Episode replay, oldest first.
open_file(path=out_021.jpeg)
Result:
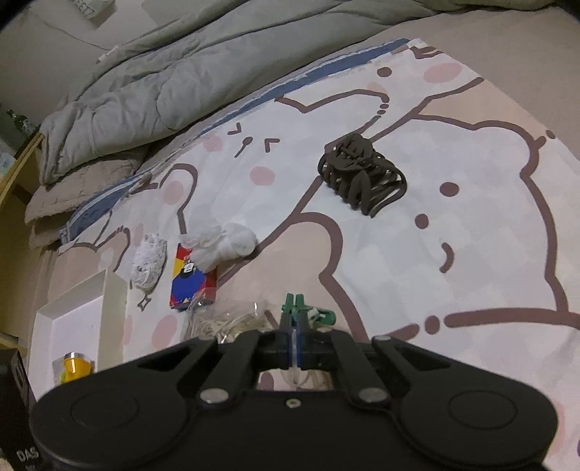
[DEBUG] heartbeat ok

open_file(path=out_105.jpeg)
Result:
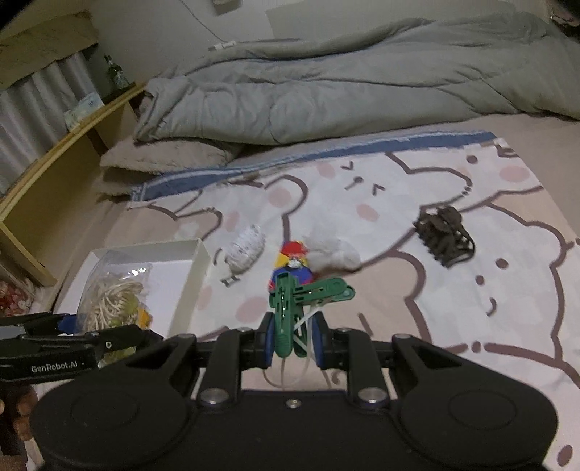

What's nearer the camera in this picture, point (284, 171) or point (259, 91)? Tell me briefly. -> It's point (284, 171).
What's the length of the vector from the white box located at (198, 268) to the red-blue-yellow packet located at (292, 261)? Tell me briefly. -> About 15.8 cm apart.
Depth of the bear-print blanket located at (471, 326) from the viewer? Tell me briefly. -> 25.1 cm from the camera.
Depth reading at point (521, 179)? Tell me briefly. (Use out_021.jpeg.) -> Estimated at 18.8 cm.
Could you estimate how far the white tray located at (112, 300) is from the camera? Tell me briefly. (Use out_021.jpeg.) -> Roughly 33.3 cm from the viewpoint.
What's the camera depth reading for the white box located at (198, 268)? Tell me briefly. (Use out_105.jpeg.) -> Its depth is about 41.8 cm.
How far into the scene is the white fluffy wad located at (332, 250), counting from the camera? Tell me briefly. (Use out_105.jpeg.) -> 34.6 cm, roughly.
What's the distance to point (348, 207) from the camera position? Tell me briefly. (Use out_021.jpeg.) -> Close to 26.5 cm.
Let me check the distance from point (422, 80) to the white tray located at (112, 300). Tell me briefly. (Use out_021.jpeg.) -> Straight line: 55.9 cm.
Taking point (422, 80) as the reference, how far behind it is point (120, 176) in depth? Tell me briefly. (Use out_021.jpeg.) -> 25.5 cm farther.
